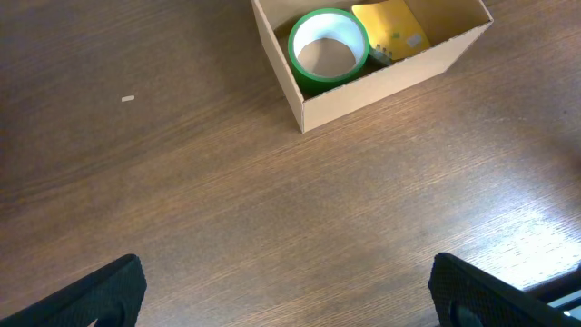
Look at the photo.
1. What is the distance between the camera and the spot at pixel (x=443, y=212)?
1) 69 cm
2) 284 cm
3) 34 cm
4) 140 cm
3) 34 cm
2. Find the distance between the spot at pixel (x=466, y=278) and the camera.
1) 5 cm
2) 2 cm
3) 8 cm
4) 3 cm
3) 8 cm
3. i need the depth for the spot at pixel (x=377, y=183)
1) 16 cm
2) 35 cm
2) 35 cm
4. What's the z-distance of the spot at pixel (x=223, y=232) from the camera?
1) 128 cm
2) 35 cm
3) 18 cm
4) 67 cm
2) 35 cm
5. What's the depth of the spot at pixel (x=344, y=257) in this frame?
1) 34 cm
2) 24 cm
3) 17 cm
1) 34 cm
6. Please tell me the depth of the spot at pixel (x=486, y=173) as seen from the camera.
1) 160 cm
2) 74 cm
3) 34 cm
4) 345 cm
3) 34 cm
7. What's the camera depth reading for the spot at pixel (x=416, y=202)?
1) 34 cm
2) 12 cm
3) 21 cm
1) 34 cm
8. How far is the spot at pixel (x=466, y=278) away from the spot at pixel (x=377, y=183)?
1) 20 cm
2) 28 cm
2) 28 cm
